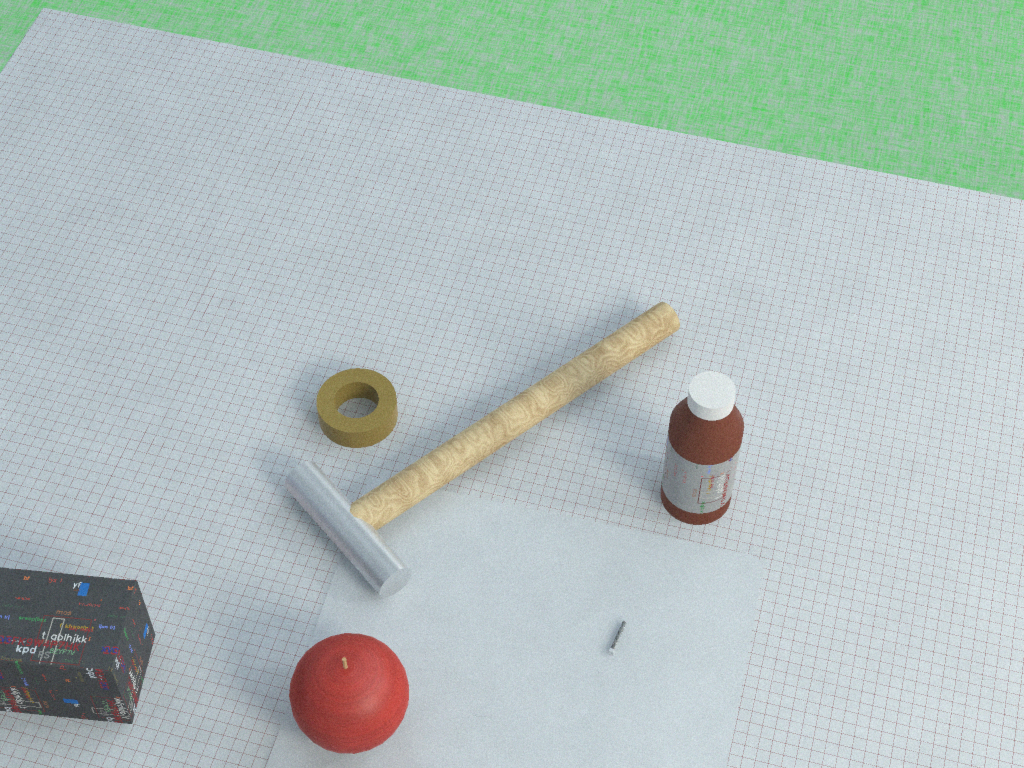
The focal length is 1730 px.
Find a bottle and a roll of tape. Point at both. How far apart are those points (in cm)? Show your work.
Bottle: at (702, 451), depth ~ 112.4 cm
Roll of tape: at (362, 426), depth ~ 121.9 cm
Difference across the image ~ 23.0 cm
Depth difference = 121.9 - 112.4 = 9.5 cm
Distance = sqrt(difference across the image**2 + depth difference**2) = sqrt(23.0**2 + 9.5**2) = 24.9 cm
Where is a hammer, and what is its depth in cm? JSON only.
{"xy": [461, 453], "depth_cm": 119.9}
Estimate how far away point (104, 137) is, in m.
1.416
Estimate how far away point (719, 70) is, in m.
2.606
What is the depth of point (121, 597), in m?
1.075
